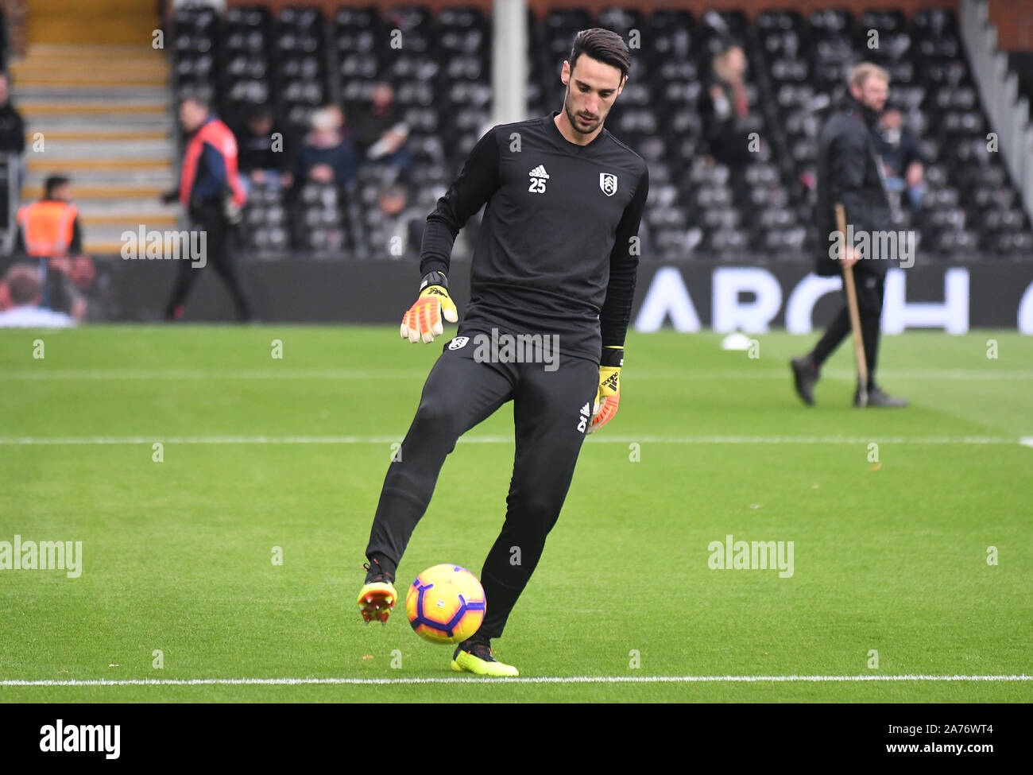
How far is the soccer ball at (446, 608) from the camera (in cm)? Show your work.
Endpoints: (405, 603), (486, 603)
Real size ≈ 25.8 cm
Apparent size = 486 − 405 = 81 px
Focal length ≈ 1670 px
Distance from the camera = focal length × real size ÷ apparent size = 1670 × 25.8 ÷ 81 = 531.9 cm
